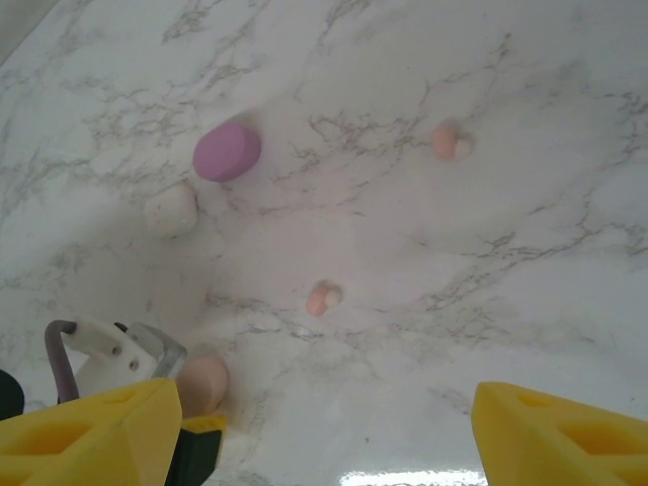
(1) If you covered the right half of this photo with your hand, would most of the pink case at (204, 384) still be visible?
Solution: yes
(2) If the image is split into two equal columns numbered 0 and 1 from the left, which holds the pink case at (204, 384), column 1 or column 0?
Solution: column 0
(3) Would the white case at (170, 210) sit on the left once the photo is rotated through 180 degrees?
Solution: no
